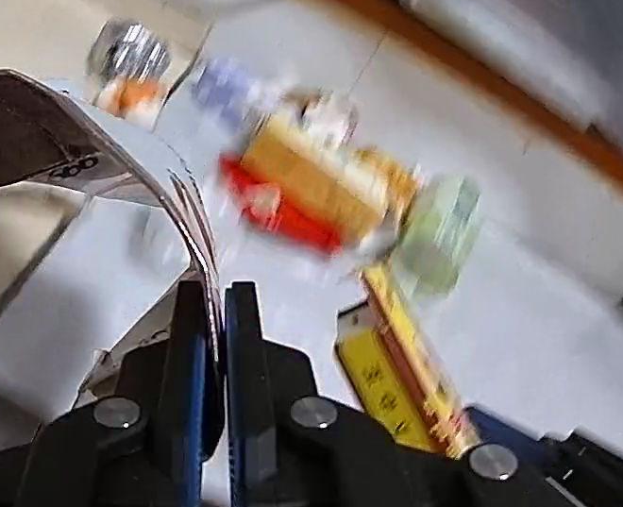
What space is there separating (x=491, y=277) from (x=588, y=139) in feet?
0.588

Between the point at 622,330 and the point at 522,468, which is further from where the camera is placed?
the point at 622,330

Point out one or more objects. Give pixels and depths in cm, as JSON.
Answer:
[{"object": "curled silver-and-brown wrapper", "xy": [8, 143], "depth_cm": 13.5}]

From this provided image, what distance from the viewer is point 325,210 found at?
17.80 inches

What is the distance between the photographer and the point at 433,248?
44.7cm

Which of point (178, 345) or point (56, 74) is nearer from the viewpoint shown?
point (178, 345)

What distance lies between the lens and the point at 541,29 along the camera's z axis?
46.0cm

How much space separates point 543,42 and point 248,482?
493 millimetres

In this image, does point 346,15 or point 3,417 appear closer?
point 3,417

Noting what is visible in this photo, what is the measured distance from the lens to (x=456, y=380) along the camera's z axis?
0.425m

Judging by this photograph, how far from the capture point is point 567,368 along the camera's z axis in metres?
0.519

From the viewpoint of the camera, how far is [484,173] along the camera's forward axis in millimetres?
593

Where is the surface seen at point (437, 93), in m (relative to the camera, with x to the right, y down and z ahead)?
(0.126, -0.151, 0.548)

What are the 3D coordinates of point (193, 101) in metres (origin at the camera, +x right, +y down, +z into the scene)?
(-0.105, -0.136, 0.505)

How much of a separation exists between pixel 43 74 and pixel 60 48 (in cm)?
5.0

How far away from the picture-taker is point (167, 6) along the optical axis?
52.7 cm

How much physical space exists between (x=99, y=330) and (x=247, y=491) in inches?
9.69

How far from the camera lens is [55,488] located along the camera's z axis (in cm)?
6.5
